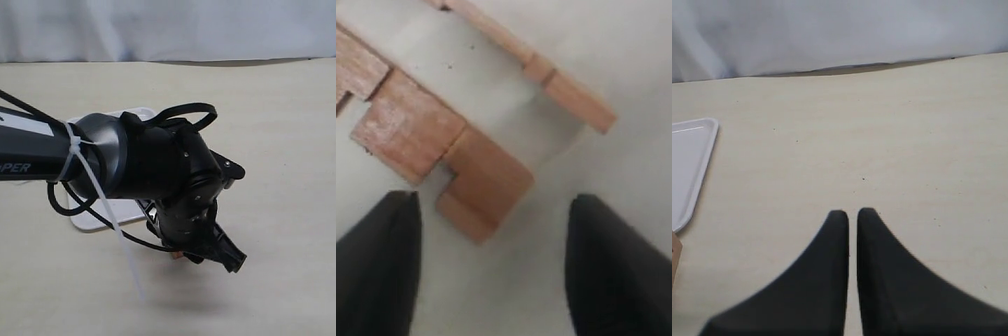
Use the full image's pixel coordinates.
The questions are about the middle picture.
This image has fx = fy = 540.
Q: If I'm looking through this camera, how far away is pixel (x=440, y=255)? In m, please.
A: approximately 0.162 meters
Q: Work out how far pixel (x=387, y=72) is from the camera's viewpoint. In m, please.
A: approximately 0.147 meters
Q: Let me check the distance from pixel (x=440, y=255) to pixel (x=515, y=209). In m, please.
A: approximately 0.026 meters
Q: camera to pixel (x=551, y=266) distance pls
In m, please.
A: approximately 0.162 meters
Q: How far away from the viewer does pixel (x=544, y=57) sit? In m, please.
A: approximately 0.147 meters
Q: Pixel (x=551, y=266) from pixel (x=544, y=57), distance? In m, please.
A: approximately 0.061 meters
Q: How far does pixel (x=515, y=209) lie from the point of view of this shot? In m, please.
A: approximately 0.158 meters
